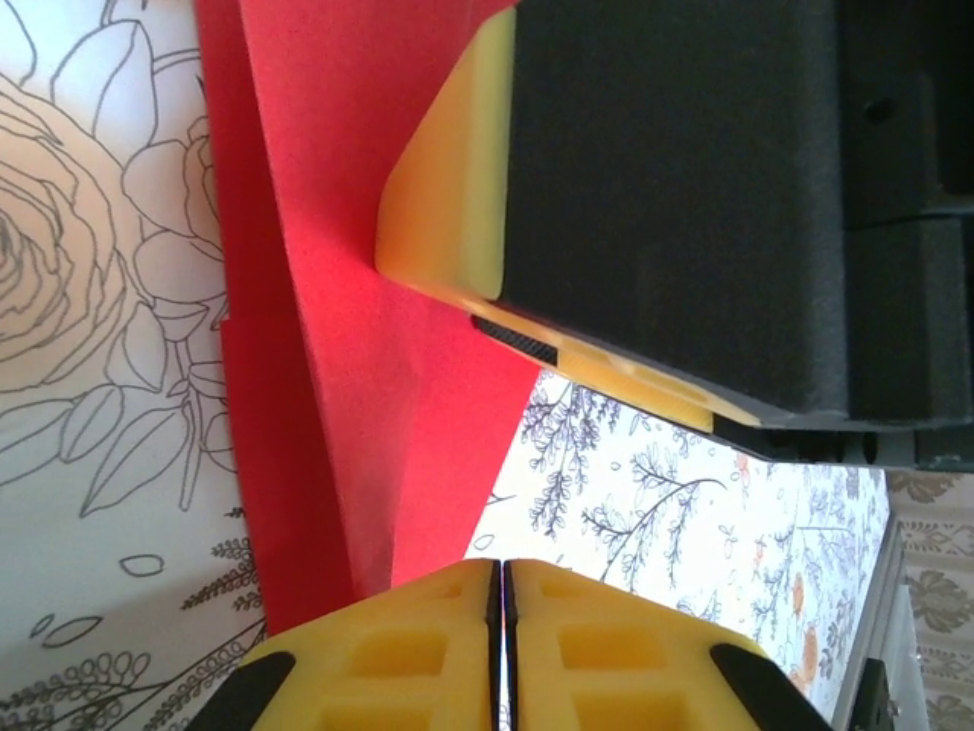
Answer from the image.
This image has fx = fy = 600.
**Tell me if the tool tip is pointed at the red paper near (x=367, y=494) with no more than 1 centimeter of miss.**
No

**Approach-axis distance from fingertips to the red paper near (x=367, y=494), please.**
1.3 centimeters forward.

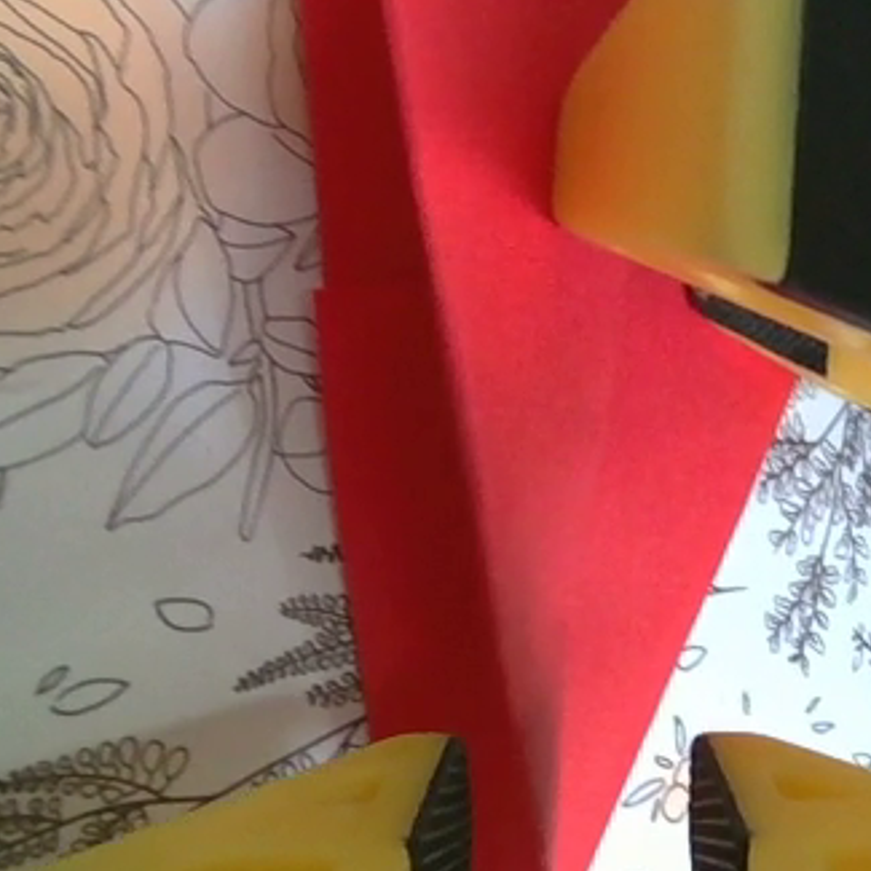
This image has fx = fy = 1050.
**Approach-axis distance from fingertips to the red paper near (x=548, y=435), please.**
3.4 centimeters forward.

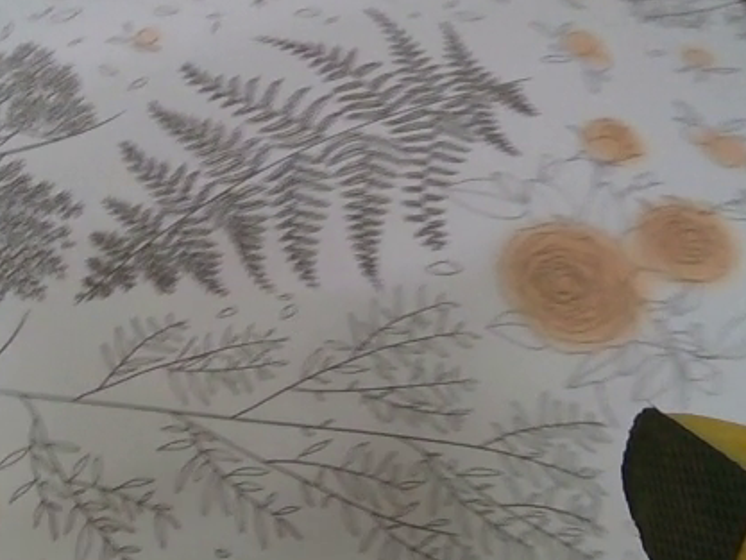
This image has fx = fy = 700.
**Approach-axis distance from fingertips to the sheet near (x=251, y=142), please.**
14.0 centimeters forward.

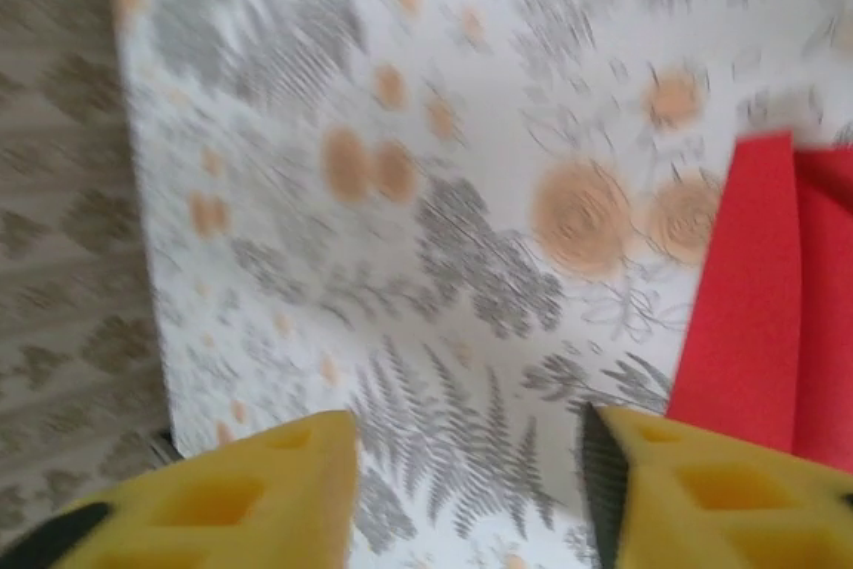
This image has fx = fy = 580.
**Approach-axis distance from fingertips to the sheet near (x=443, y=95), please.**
17.6 centimeters forward.

